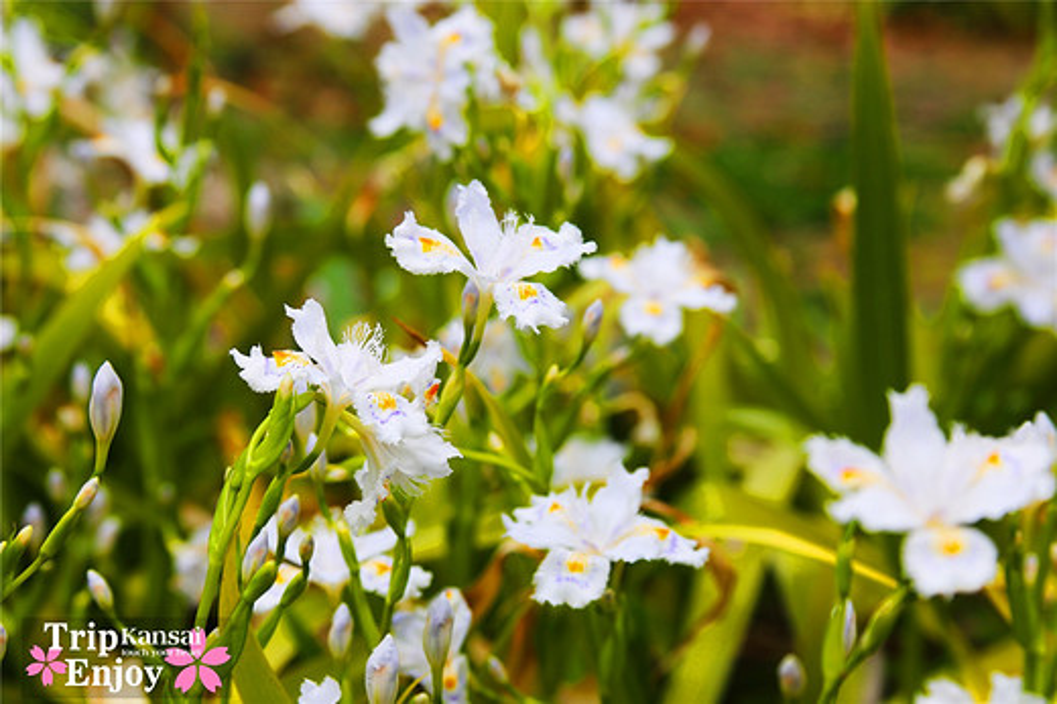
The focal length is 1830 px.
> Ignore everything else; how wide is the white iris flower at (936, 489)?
2.2 in
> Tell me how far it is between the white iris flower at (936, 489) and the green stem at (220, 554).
6.5 in
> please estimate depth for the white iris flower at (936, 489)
16.8 in
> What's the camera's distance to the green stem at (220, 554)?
15.8 in
